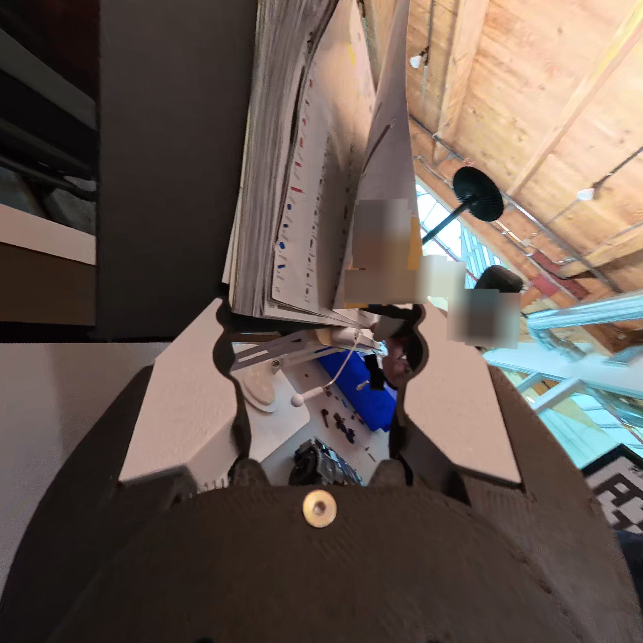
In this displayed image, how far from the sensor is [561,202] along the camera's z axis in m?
3.272

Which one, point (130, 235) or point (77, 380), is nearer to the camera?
point (130, 235)

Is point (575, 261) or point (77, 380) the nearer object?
point (77, 380)

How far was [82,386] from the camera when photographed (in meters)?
0.211

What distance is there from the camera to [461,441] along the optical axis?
0.064 meters

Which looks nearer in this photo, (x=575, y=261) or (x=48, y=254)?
(x=48, y=254)

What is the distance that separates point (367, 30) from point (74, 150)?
4664mm

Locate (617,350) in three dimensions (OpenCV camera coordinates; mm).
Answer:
(3958, 392, 3608)

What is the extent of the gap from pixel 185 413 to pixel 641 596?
0.591 meters

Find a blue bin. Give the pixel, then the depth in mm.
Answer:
(362, 396), 719 mm

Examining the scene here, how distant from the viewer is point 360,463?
519 mm

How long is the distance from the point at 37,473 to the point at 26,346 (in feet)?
0.313

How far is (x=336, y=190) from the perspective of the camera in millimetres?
188

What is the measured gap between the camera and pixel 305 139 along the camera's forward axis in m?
0.156

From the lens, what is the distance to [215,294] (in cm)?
13.5

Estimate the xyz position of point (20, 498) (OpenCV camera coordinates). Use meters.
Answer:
(-0.162, 0.095, 0.145)

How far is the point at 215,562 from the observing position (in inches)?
1.69

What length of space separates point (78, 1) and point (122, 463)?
1.064 metres
